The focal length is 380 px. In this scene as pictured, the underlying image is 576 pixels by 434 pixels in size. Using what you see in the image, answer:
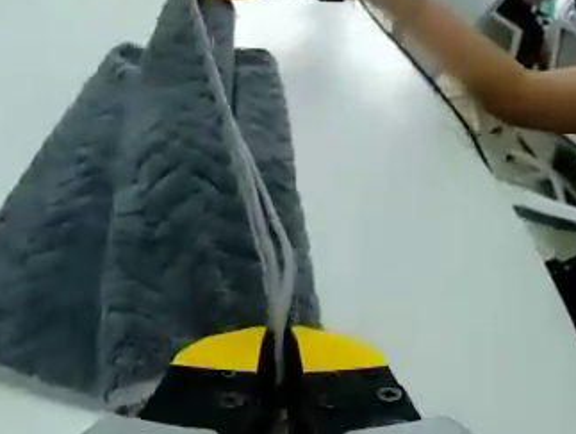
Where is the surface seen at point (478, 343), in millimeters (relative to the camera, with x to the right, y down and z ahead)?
(113, 79, 198)

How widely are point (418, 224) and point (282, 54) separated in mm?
285

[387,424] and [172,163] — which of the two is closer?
[387,424]

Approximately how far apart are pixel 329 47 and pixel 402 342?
0.427 meters

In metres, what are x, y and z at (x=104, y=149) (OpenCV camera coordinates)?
(-0.129, -0.045, 0.240)

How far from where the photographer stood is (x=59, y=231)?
184 millimetres

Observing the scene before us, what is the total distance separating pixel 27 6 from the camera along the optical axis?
17.34 inches

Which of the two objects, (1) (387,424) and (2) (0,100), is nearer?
(1) (387,424)

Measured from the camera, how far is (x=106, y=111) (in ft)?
0.891

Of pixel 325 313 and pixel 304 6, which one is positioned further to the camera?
pixel 304 6

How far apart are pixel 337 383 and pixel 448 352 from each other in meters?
0.133

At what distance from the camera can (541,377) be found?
0.606 ft

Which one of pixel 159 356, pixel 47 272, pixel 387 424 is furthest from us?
pixel 47 272

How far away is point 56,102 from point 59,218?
0.475 ft

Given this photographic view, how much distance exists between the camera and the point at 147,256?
0.537 ft

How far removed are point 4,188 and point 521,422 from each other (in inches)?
13.56

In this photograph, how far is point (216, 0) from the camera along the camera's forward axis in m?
0.294

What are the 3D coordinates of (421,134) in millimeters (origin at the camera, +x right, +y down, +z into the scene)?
(137, -81, 363)

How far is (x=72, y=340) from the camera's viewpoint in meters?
0.146

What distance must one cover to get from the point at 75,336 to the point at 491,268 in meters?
0.262

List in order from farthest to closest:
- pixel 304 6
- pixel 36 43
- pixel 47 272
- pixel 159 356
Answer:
pixel 304 6, pixel 36 43, pixel 47 272, pixel 159 356

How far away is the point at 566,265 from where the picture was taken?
0.456 m

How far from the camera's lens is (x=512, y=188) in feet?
1.861
